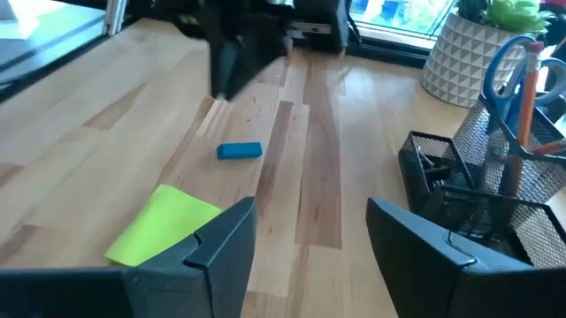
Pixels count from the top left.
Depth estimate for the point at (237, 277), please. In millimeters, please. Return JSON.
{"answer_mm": 80}
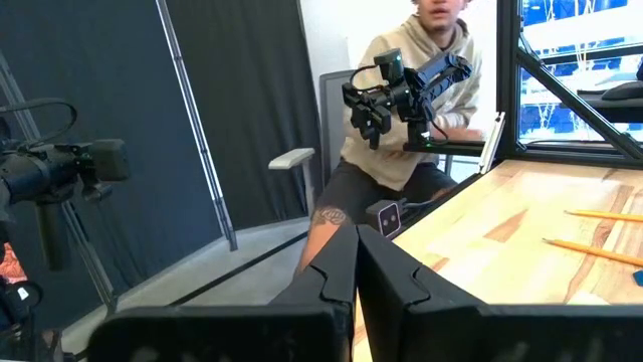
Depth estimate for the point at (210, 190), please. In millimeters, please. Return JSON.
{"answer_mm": 1953}
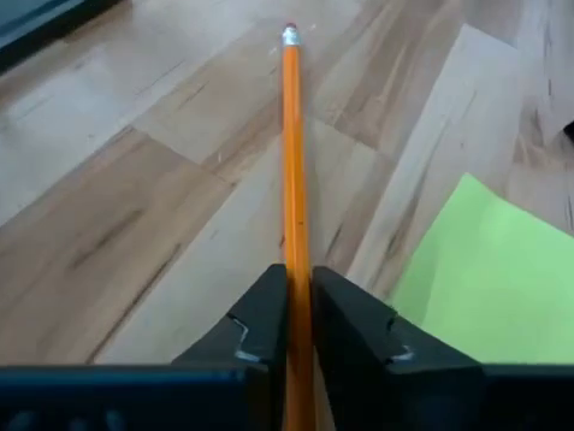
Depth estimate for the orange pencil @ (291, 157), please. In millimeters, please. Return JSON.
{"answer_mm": 111}
